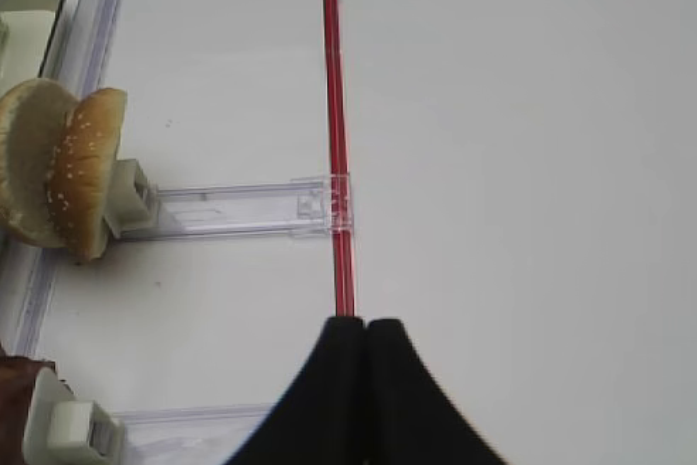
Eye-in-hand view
If the gripper moves 0.37 m in the direction it points, is it still short of the red strip at (335,132), or not?
Nope
